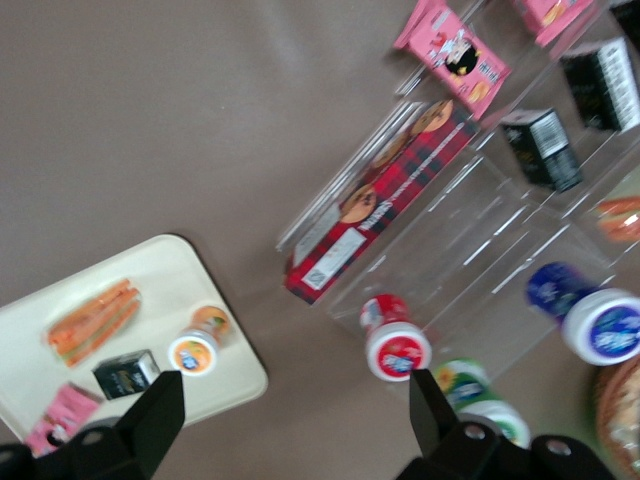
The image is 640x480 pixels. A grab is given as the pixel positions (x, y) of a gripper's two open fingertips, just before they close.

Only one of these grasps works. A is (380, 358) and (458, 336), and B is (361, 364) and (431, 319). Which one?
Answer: B

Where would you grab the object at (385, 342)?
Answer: [[354, 350], [432, 324]]

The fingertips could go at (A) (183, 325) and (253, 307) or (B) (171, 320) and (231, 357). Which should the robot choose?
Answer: B

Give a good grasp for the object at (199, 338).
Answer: [[170, 327], [229, 354]]

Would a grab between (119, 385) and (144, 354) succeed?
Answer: No

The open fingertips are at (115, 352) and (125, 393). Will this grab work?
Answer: Yes

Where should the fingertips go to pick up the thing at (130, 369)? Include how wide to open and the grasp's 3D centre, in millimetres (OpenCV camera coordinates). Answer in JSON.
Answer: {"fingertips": [[119, 348], [140, 390]], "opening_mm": 72, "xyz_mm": [-272, 182, 536]}

